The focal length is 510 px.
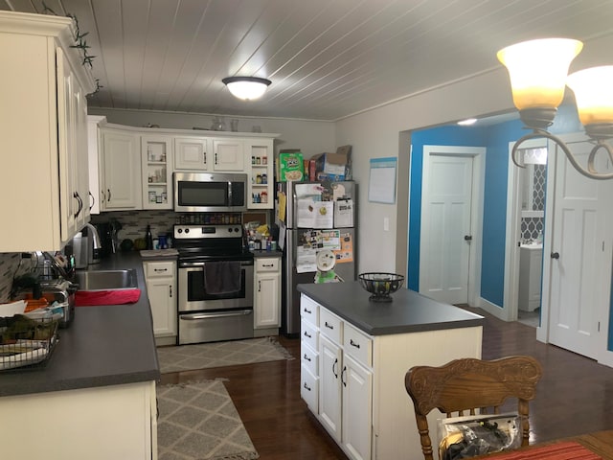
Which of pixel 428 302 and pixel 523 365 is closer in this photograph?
pixel 523 365

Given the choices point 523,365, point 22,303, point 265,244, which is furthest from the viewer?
point 265,244

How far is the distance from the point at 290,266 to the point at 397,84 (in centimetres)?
210

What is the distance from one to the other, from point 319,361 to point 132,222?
3076mm

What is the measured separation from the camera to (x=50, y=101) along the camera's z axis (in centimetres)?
175

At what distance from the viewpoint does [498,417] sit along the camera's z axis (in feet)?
5.22

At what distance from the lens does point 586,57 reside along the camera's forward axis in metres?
2.70

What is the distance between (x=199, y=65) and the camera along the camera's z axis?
3.37 meters

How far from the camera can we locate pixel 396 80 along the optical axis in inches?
147

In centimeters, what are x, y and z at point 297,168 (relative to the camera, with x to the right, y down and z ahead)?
(-9, -64, 532)

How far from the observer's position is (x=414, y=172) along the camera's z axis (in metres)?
6.16

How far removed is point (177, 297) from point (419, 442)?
297 cm

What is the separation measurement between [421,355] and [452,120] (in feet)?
6.29

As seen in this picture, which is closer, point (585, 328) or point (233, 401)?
point (233, 401)

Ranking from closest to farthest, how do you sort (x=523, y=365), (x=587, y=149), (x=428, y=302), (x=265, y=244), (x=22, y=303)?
(x=523, y=365)
(x=22, y=303)
(x=428, y=302)
(x=587, y=149)
(x=265, y=244)

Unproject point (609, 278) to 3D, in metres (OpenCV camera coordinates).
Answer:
(2.60, 0.41, 4.40)

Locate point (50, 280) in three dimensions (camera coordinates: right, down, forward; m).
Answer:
(-1.51, 0.30, 3.03)

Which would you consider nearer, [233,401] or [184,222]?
[233,401]

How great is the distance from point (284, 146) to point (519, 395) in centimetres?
455

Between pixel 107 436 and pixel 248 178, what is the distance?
12.6 feet

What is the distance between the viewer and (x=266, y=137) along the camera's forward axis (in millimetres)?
5441

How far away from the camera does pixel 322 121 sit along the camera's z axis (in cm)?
597

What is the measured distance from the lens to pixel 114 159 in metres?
4.84
